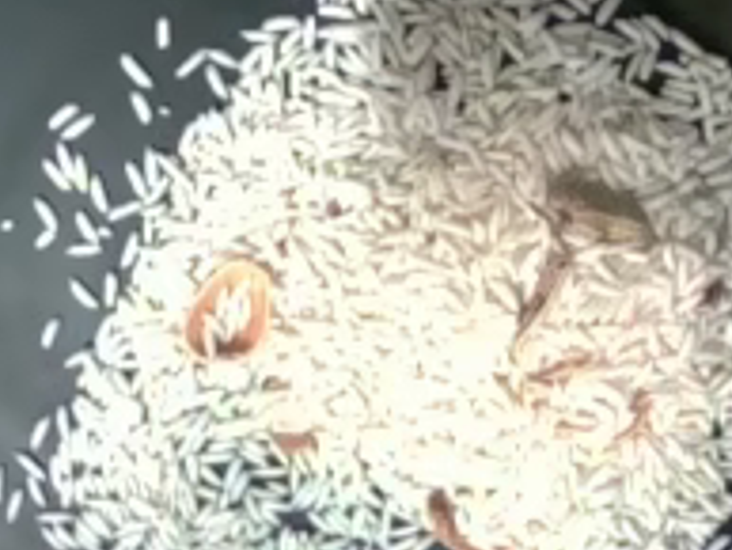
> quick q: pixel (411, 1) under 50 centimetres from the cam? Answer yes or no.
yes
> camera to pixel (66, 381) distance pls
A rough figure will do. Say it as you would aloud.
twenty-two centimetres
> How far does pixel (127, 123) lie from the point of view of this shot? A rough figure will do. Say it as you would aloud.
twenty-one centimetres
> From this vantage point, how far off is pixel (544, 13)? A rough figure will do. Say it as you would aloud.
twenty-one centimetres
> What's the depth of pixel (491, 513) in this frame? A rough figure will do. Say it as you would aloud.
twenty-three centimetres
